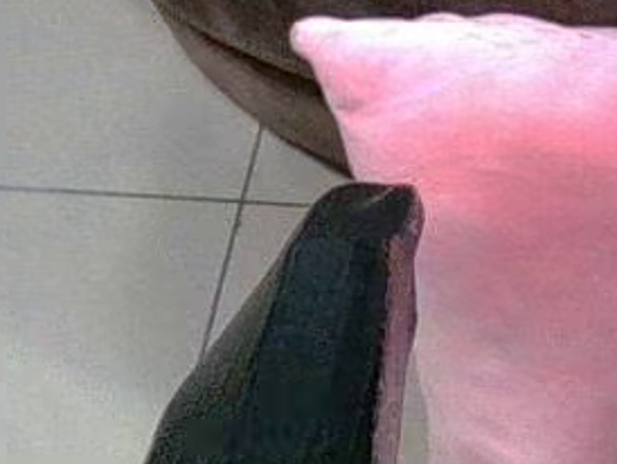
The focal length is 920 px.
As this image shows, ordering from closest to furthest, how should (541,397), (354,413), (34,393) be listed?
(354,413) < (541,397) < (34,393)

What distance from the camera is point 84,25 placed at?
88.6 centimetres

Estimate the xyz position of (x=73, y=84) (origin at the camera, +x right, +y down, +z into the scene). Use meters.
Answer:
(-0.210, -0.135, 0.859)

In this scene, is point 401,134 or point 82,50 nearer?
point 401,134

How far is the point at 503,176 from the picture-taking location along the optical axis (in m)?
0.347

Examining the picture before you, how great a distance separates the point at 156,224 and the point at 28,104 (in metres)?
0.192

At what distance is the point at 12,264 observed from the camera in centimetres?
78.9

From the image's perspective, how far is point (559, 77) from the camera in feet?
1.100

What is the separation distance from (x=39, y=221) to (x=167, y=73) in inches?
6.55

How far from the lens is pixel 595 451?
1.408ft

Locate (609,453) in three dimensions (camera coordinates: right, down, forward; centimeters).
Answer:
(14.1, 10.5, 42.8)

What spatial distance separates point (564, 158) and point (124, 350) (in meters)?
0.468

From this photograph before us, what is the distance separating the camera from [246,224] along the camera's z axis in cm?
74.8

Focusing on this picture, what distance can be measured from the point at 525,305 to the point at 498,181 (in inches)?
2.52

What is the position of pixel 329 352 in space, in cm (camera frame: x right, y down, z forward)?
(0.2, 0.9, 6.8)

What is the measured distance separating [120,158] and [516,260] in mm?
509

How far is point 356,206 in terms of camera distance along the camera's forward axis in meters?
0.086

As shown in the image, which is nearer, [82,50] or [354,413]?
[354,413]

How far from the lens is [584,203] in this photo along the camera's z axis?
33.9cm

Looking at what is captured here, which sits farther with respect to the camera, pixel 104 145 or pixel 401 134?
pixel 104 145

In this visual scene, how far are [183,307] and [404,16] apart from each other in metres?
0.370

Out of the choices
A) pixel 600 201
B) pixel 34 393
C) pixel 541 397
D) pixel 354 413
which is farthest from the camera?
pixel 34 393

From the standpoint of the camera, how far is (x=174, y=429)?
0.070 meters
